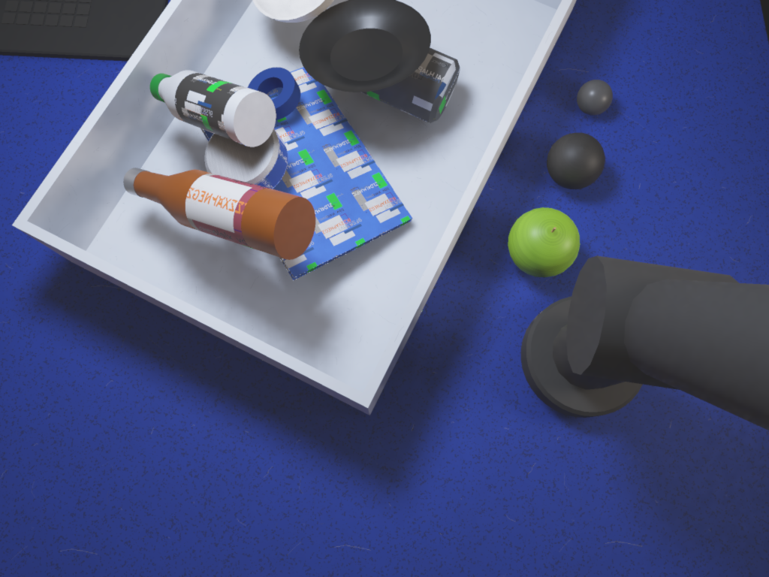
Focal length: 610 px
Quick one: depth of the point at (293, 54)? ~79.8 cm.
Work out how far the plate located at (364, 44) is from the camera's viewpoint. ~69.9 cm.
how about the ball located at (575, 161), is it farther than 35 cm from the camera
(yes/no) Yes.
Tell me how far it is between the ball located at (575, 161) and the point at (293, 54). ~38.8 cm.
For this image, determine the depth of the bottle located at (217, 106). ~59.2 cm.
